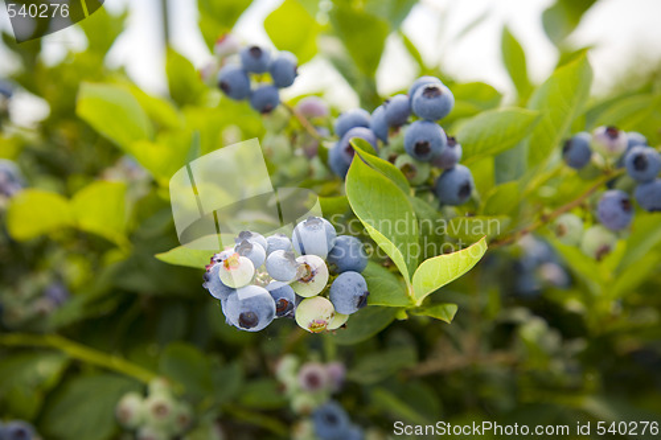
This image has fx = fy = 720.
How wide does the blueberry at (250, 308) measure (centimetres)? 1.5 centimetres
Report the longest visible dimension of the cluster of blueberries at (290, 278). Use centimetres. 5.1 centimetres
Please determine how far apart the green leaf at (385, 214) and the cluster of blueberries at (290, 278) are. Use centimetres. 4.5 centimetres
